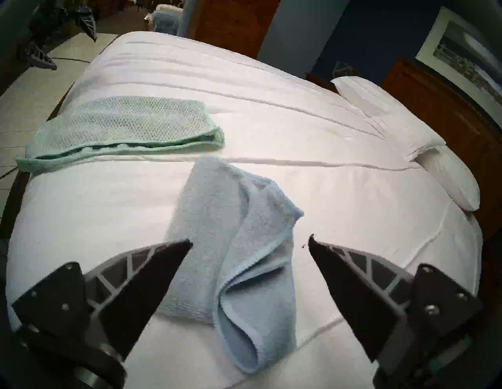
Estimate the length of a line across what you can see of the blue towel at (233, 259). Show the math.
Physical span ≈ 14.9 cm
Edges: (224, 342), (243, 170)
Apparent span = √((243 - 224)² + (342 - 170)²) = 173 px
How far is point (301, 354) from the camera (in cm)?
12.5
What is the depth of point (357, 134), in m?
0.66
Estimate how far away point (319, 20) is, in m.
1.97
